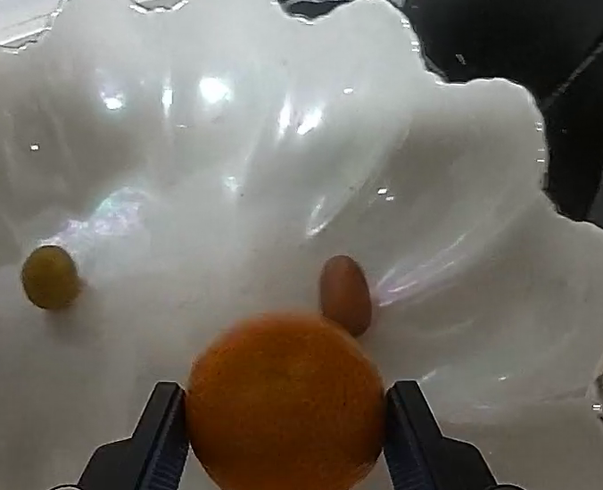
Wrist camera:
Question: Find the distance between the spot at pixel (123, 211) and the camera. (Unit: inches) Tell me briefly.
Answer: Estimated at 8.3 inches.

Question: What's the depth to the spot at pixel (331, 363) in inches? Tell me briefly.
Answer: 4.2 inches, roughly.

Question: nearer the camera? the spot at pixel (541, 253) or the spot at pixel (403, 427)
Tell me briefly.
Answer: It's the spot at pixel (403, 427).

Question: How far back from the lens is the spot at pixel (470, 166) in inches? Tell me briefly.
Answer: 6.6 inches.

